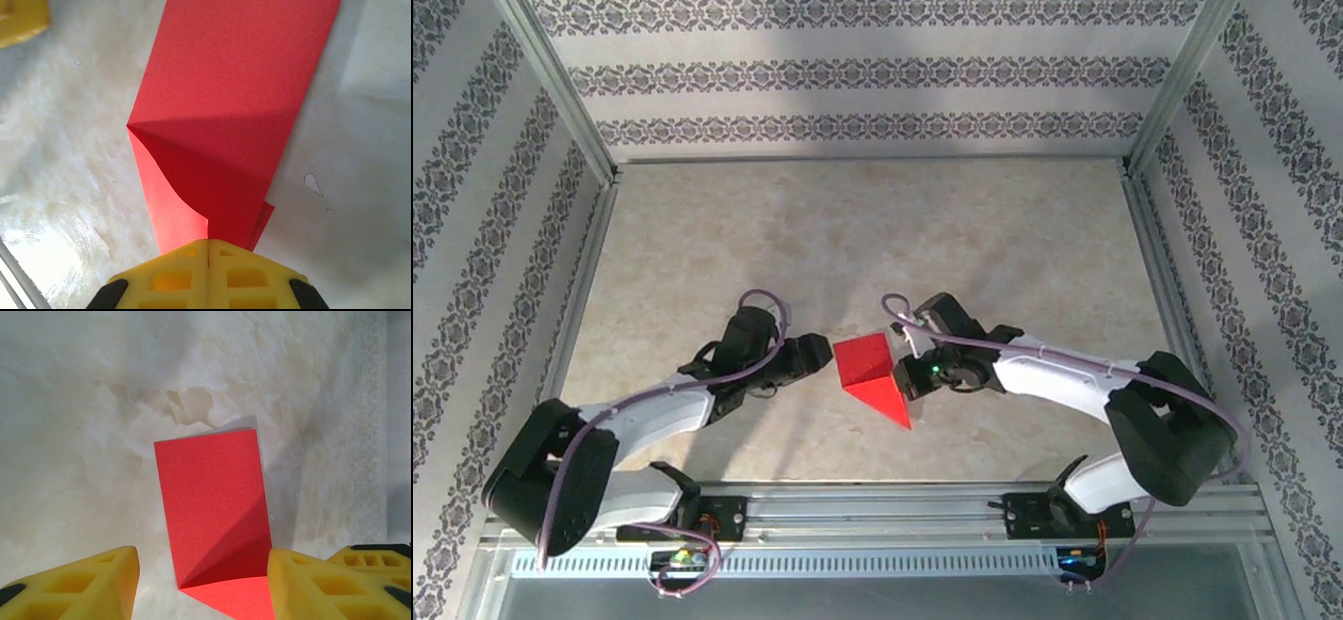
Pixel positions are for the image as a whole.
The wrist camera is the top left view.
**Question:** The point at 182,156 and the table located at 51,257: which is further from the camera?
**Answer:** table located at 51,257

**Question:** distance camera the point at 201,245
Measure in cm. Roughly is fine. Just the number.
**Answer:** 8

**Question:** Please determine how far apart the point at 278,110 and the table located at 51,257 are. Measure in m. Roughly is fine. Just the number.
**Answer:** 0.20

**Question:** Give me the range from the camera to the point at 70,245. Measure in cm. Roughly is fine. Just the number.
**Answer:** 19

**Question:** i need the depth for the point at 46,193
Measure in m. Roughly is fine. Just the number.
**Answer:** 0.20

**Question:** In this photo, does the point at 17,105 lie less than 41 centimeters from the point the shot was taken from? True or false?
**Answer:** True

